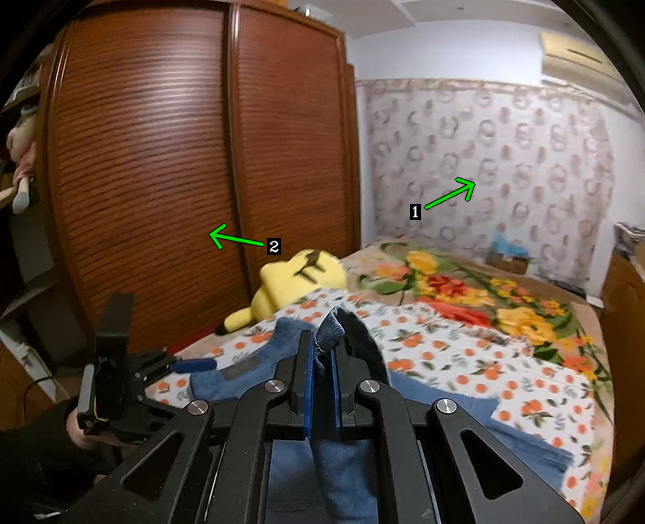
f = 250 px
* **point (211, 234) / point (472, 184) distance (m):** 1.94
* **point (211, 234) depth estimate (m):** 0.89
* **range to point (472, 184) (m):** 1.72
